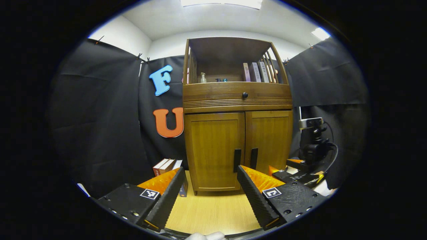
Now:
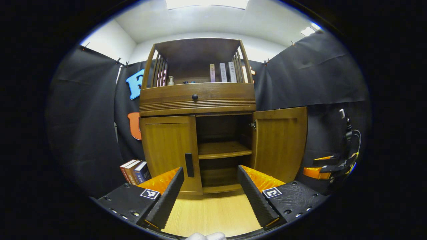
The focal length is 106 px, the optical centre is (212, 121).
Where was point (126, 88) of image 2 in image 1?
[150, 85]
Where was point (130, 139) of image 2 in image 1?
[156, 137]
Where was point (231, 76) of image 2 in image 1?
[263, 76]
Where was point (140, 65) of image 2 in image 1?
[163, 62]
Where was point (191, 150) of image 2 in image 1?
[239, 147]
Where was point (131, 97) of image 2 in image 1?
[156, 94]
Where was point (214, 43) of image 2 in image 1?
[248, 43]
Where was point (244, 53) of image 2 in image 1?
[277, 54]
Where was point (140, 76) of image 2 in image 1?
[166, 72]
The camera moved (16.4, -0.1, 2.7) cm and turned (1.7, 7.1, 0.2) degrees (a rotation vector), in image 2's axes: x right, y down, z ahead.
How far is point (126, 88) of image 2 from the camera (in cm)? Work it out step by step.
Same point in image 1: (150, 85)
Lens distortion: too large to triangulate
Estimated depth ≈ 82.4 cm
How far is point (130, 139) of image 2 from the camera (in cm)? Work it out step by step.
Same point in image 1: (156, 137)
Lens distortion: too large to triangulate
Estimated depth ≈ 84.4 cm
